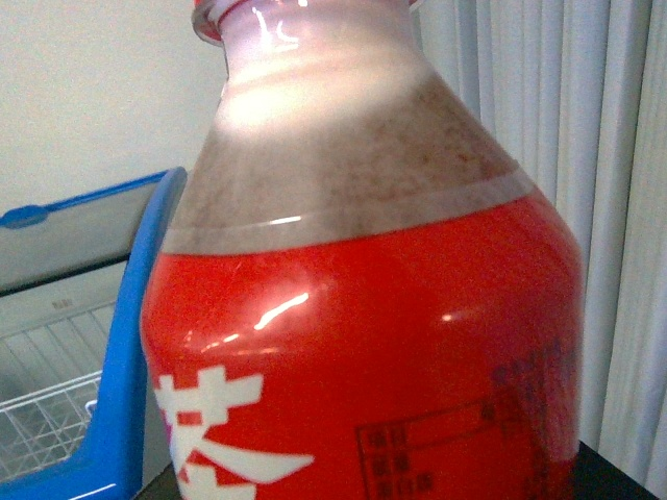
- pixel (617, 147) depth: 340 mm
- measured depth of the pale pleated curtain located at (616, 156): 343 mm
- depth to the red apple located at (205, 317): Red apple not found
